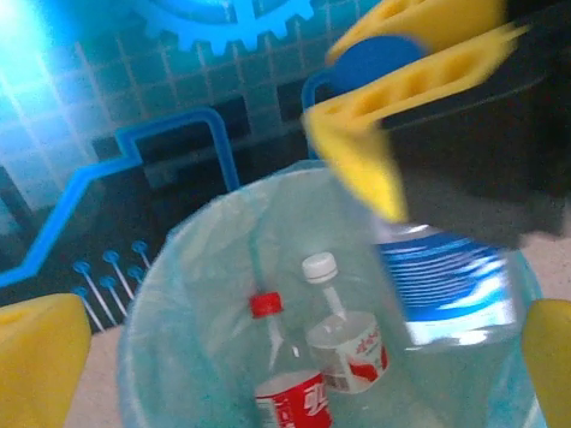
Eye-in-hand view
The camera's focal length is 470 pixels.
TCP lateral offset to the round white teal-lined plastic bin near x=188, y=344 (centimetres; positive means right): -8
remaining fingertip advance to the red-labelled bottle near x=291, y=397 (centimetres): 20
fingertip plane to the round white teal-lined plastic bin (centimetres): 17
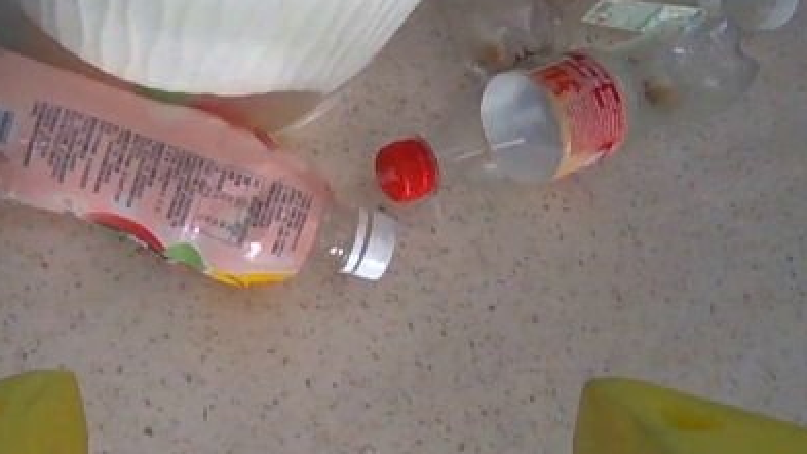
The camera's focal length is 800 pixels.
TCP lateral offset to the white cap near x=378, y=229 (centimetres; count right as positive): 2
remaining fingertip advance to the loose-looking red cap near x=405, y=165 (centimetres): 26
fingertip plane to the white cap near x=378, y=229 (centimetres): 23
